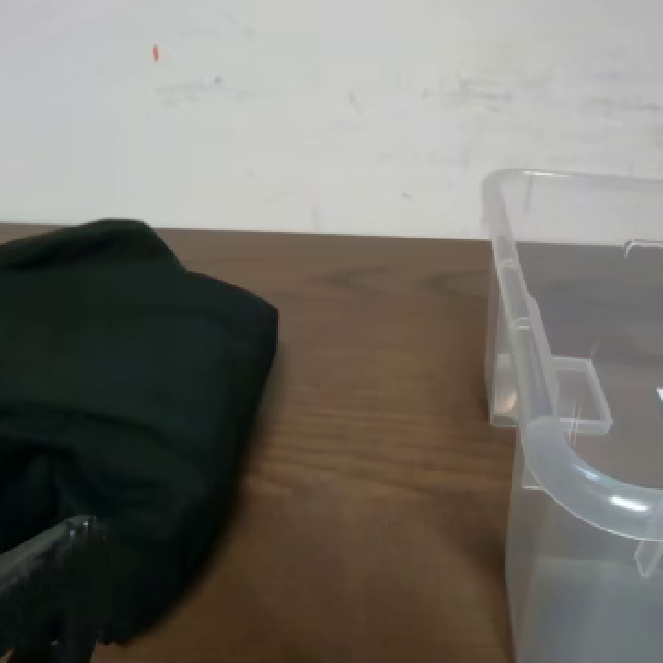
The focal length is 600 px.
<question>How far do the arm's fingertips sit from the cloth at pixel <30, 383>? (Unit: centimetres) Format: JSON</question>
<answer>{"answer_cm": 23.3}</answer>
